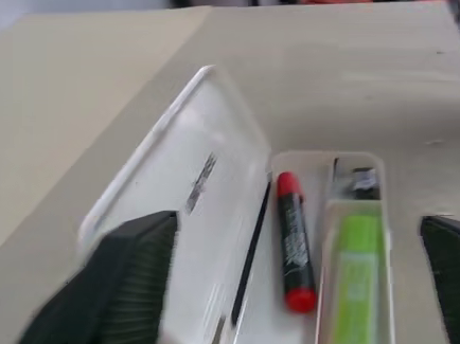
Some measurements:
- width of the red marker: 0.016 m
- range to the red marker: 0.247 m
